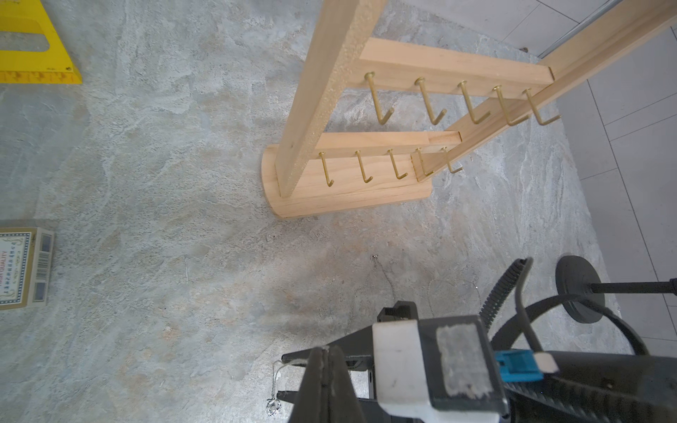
Input: Give the depth of the spot at (80, 95) relative to the camera. Give it in inches.
Output: 9.2
Input: Give the depth of the spot at (335, 187) relative to the camera. Give it in inches.
Output: 11.5
Input: Give the depth of the spot at (319, 112) relative to the camera. Give it in inches.
Output: 5.8
Input: Give the depth of the spot at (140, 206) relative to the camera. Give it in inches.
Output: 9.1
